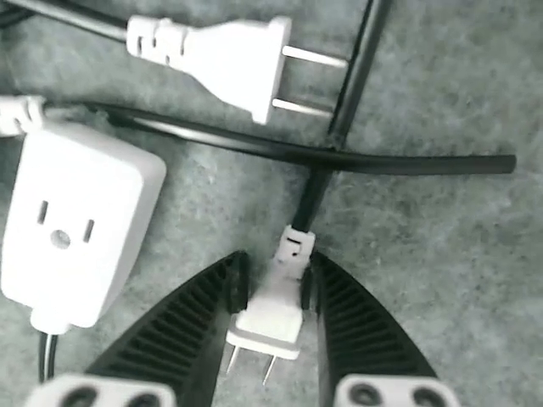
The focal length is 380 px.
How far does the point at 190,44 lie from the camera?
10.5 cm

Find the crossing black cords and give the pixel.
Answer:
(400, 162)

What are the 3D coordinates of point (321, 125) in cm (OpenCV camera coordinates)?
(1.6, -2.2, 11.5)

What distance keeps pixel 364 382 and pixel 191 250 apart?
0.073 meters

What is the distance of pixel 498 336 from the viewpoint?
13.6 cm

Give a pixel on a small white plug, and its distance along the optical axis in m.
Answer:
(272, 309), 0.127 m

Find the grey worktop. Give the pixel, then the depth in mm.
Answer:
(440, 255), 127 mm

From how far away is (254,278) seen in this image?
132 millimetres

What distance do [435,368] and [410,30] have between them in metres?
0.116

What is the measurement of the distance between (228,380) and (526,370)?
4.28 inches

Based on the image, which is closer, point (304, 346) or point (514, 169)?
point (514, 169)

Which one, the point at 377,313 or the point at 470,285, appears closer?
the point at 377,313

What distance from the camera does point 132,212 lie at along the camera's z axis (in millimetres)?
106

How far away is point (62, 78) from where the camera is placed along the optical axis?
11.0cm

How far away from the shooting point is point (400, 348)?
8.7 cm

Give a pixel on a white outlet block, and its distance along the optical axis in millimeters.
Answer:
(73,221), 107 millimeters

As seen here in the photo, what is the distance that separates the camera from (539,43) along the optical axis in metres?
0.105

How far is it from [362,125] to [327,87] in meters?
0.015

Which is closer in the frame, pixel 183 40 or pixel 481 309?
pixel 183 40

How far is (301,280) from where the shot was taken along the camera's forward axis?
0.128 meters

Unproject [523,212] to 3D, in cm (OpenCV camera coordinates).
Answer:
(8.0, 0.4, 12.1)
